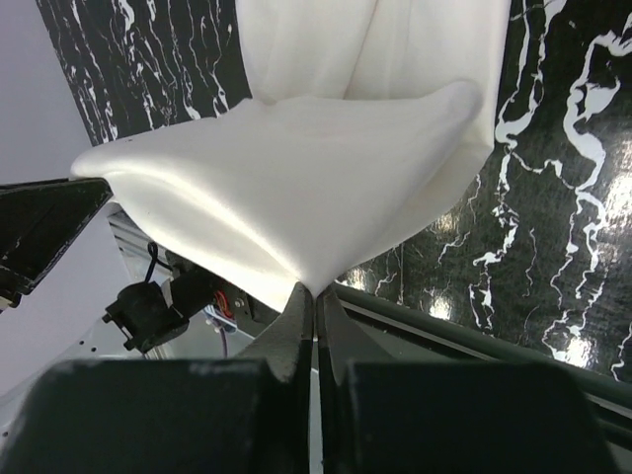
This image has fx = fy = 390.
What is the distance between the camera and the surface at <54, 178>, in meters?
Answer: 0.667
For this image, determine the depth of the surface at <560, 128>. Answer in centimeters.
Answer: 23.5
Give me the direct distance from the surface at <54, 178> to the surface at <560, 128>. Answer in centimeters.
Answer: 74.8
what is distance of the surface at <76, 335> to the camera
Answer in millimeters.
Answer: 776
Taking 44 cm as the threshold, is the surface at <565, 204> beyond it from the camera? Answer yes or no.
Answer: No
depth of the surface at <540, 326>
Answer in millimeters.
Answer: 303
